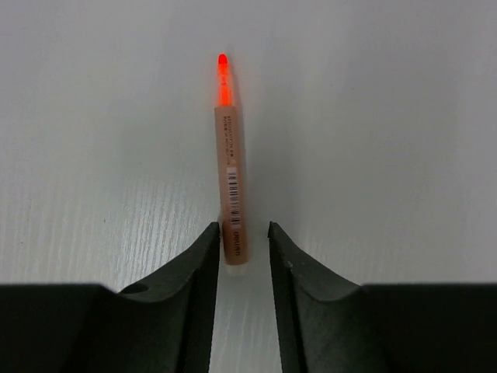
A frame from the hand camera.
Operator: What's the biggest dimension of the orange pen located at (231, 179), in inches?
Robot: Approximately 4.1 in
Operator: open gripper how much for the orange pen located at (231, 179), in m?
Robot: Approximately 0.012 m
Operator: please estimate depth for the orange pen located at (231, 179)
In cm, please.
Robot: Approximately 14.7 cm
